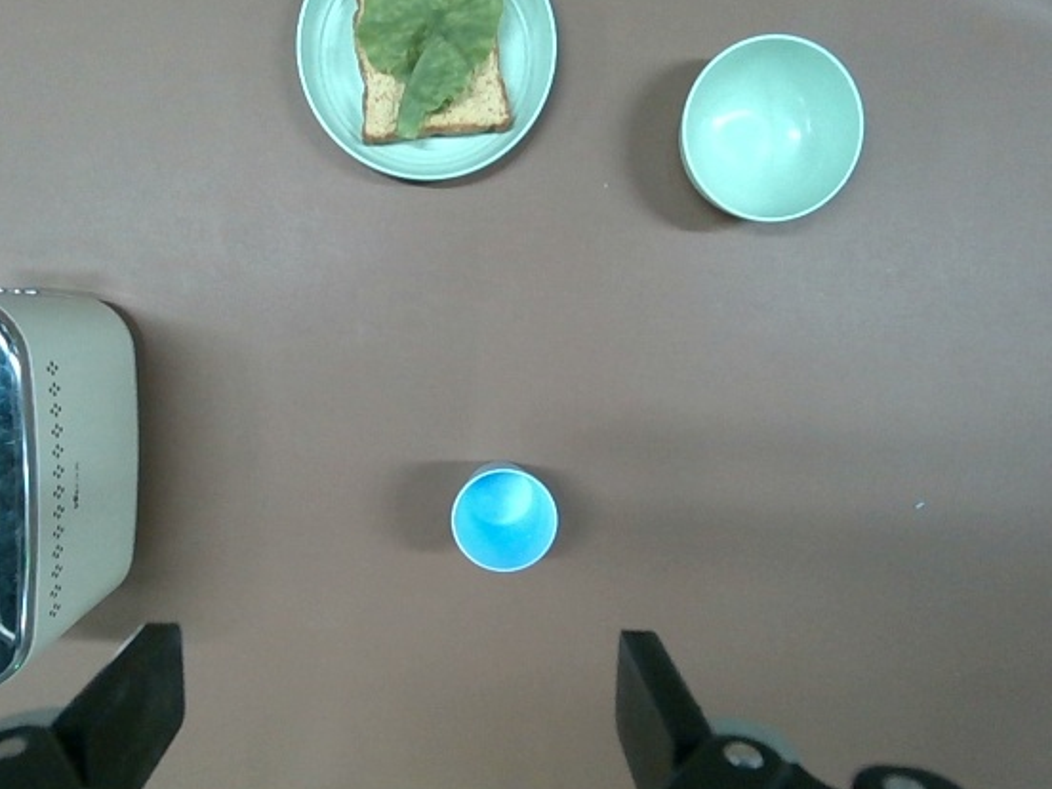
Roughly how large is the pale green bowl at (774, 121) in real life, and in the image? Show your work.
Physical span: about 13.6 cm
Edge pixels: (772, 35), (772, 220)
Span in pixels = 220 - 35 = 185 px
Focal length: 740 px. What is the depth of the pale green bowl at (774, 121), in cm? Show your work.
Depth = focal length * physical span / span in pixels = 740 * 13.6 / 185 = 54.4 cm
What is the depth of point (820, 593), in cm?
63.4
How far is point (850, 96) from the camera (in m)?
0.545
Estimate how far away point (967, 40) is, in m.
0.588
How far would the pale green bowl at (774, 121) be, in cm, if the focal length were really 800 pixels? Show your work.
Depth = focal length * physical span / span in pixels = 800 * 13.6 / 185 = 58.8 cm
